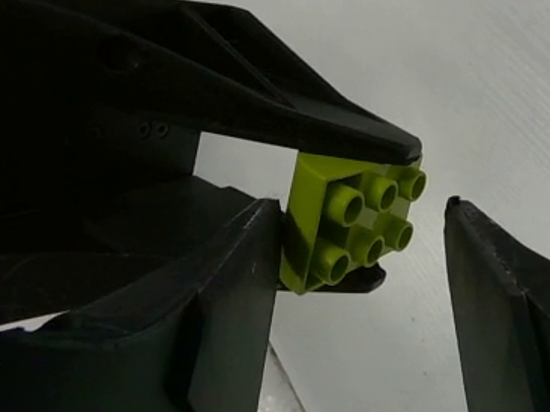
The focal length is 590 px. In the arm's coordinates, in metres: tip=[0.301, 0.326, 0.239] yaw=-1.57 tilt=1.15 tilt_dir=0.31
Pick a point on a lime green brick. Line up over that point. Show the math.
Lime green brick: at (347, 206)
Where the gripper would land: (361, 211)
Error right in the image ~ 0.001 m
Error up in the image ~ 0.001 m
Image right, in the arm's axes = (cos(yaw), sin(yaw)) = (cos(-1.57), sin(-1.57)) = (0.001, -1.000)
Image up, in the arm's axes = (-sin(yaw), cos(yaw)) = (1.000, 0.001)
Move = error right * image right + error up * image up = 0.001 * (0.001, -1.000) + 0.001 * (1.000, 0.001) = (0.001, -0.001) m
New position = tip + move = (0.301, 0.326) + (0.001, -0.001) = (0.302, 0.325) m
Length of the move = sqrt(0.001**2 + (-0.001)**2) = 0.001 m
Lined up before the move (within 0.02 m)? 0.001 < 0.02, so yes
